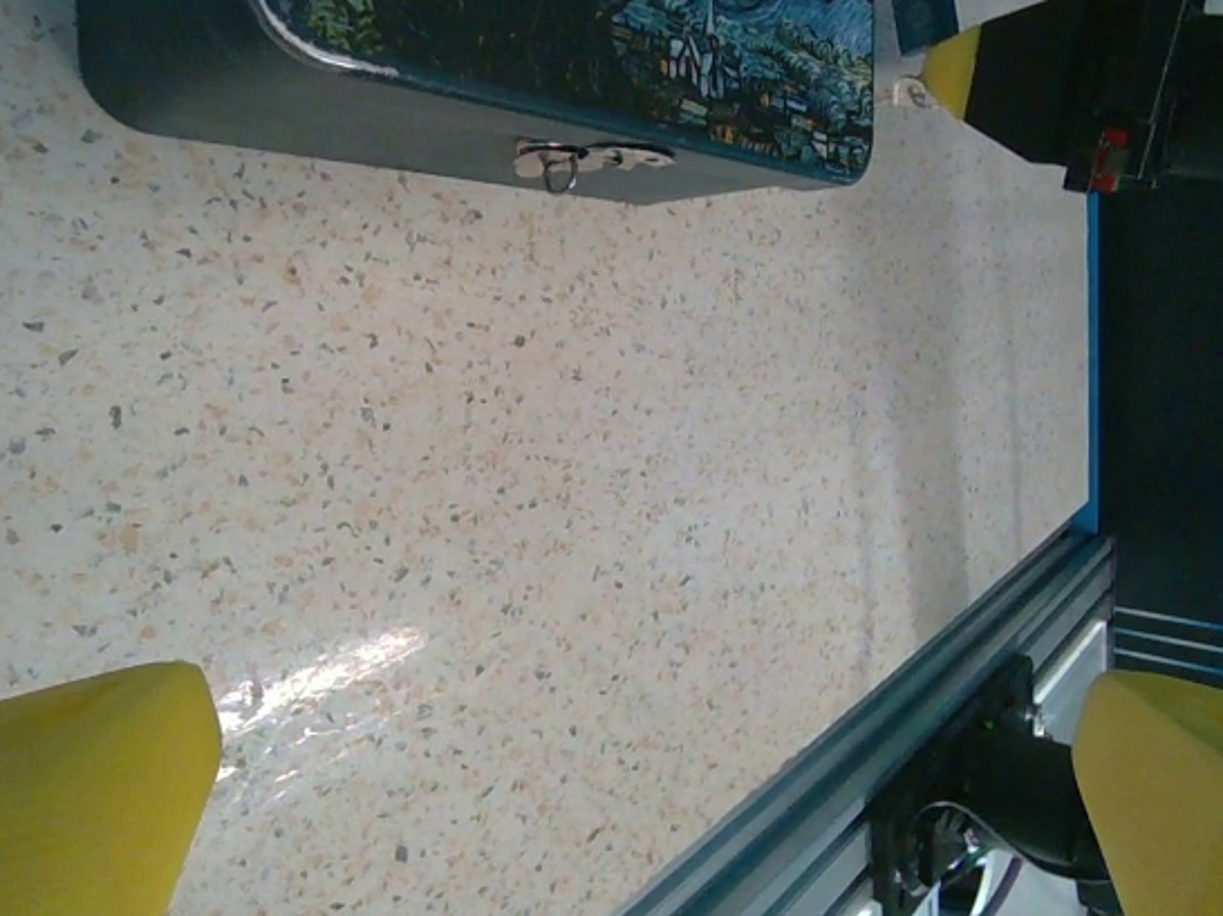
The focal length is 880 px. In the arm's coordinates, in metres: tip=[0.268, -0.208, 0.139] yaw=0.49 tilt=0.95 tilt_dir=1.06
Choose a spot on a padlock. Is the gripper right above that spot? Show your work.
Padlock: at (928, 19)
Where the gripper would land: (173, 550)
Gap right in the image ≈ 0.291 m
Gap up in the image ≈ 0.188 m
Image right, in the arm's axes = (cos(yaw), sin(yaw)) = (cos(0.49), sin(0.49)) = (0.882, 0.471)
Image up, in the arm's axes = (-sin(yaw), cos(yaw)) = (-0.471, 0.882)
Move = gap right · image right + gap up · image up = 0.291 · (0.882, 0.471) + 0.188 · (-0.471, 0.882) = (0.168, 0.303) m
New position = tip + move = (0.268, -0.208) + (0.168, 0.303) = (0.436, 0.095) m
Length of the move = √(0.168² + 0.303²) = 0.346 m
Lined up (within 0.02 m)? 0.346 ≥ 0.02, so no
